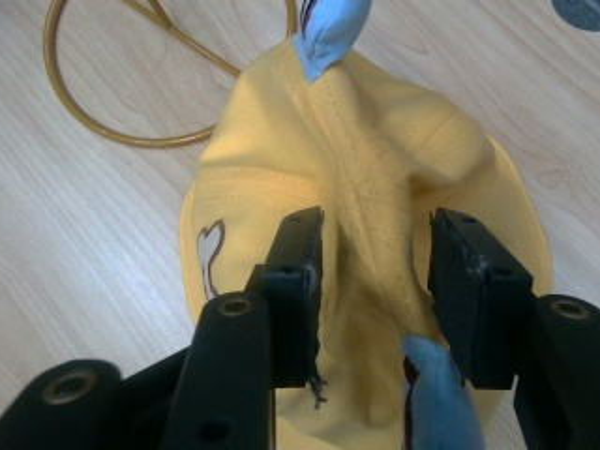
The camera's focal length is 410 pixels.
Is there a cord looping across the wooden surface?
Yes, a cord curves across the surface near the top left.

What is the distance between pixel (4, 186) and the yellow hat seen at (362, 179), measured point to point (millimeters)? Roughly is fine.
251 mm

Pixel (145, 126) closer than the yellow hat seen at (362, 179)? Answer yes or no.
No

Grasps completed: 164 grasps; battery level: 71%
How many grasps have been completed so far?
164 grasps

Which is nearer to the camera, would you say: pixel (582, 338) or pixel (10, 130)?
Pixel (582, 338)

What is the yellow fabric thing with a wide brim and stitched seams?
It is a yellow hat.

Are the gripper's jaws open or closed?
Open

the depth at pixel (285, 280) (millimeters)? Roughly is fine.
75 mm

